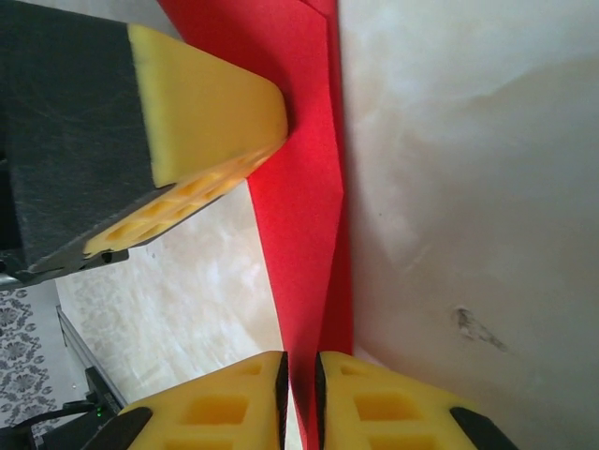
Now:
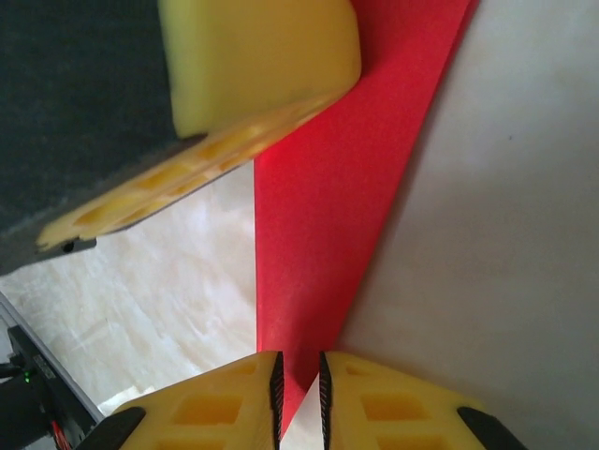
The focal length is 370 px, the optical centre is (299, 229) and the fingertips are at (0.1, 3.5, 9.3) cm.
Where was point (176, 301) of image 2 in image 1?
[203, 338]
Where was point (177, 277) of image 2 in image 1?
[203, 318]
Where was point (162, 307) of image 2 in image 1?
[194, 344]
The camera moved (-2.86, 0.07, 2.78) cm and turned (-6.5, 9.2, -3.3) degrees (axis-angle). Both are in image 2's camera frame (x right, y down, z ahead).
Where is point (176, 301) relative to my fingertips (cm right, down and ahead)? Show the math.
In image 1: (203, 338)
Lens distortion: small
Without the rotation = (203, 338) rotated by (6.5, -9.2, 3.3) degrees = (135, 291)
Parallax in x = 135 - 176 = -41 px
Pixels from centre = 135 - 299 = -164 px
Depth = (focal length × move right - pixels from centre × move ahead) / parallax = (370 × (-2.86) - (-164) × 2.78) / (-41) = (-1058.2 - (-455.92)) / (-41) = -602.28 / (-41) = 14.7 cm
Right of the camera = (x - centre x) × depth / focal length = (176 - 299) × 14.7 / 370 = -4.9 cm
Down from the camera = (y - centre y) × depth / focal length = (301 - 229) × 14.7 / 370 = 2.9 cm
Offset = (right, down, depth) - fingertips = (-4.9, 2.9, 14.7) - (0.1, 3.5, 9.3) = (-5.0, -0.6, 5.4) cm
Between the fingers? no
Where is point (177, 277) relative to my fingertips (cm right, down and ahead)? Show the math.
In image 1: (203, 318)
Lens distortion: small
Without the rotation = (203, 318) rotated by (6.5, -9.2, 3.3) degrees = (135, 271)
Parallax in x = 135 - 177 = -42 px
Pixels from centre = 135 - 299 = -164 px
Depth = (focal length × move right - pixels from centre × move ahead) / parallax = (370 × (-2.86) - (-164) × 2.78) / (-42) = (-1058.2 - (-455.92)) / (-42) = -602.28 / (-42) = 14.3 cm
Right of the camera = (x - centre x) × depth / focal length = (177 - 299) × 14.3 / 370 = -4.7 cm
Down from the camera = (y - centre y) × depth / focal length = (277 - 229) × 14.3 / 370 = 1.9 cm
Offset = (right, down, depth) - fingertips = (-4.7, 1.9, 14.3) - (0.1, 3.5, 9.3) = (-4.8, -1.6, 5.0) cm
Between the fingers? no
